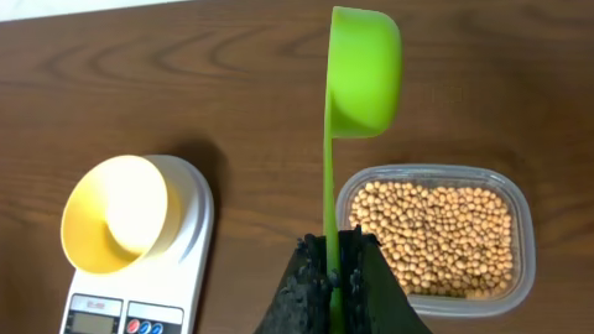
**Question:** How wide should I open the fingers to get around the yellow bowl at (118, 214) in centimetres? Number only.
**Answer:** 12.5

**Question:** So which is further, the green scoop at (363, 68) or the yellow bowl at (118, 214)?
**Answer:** yellow bowl

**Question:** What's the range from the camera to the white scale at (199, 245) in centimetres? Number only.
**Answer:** 42.7

